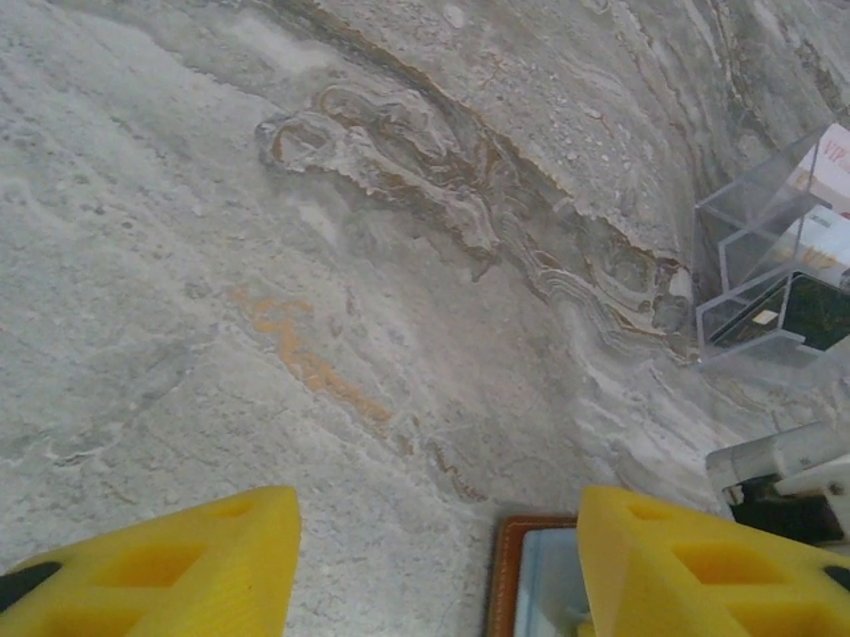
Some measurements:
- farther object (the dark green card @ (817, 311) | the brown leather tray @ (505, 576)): the dark green card
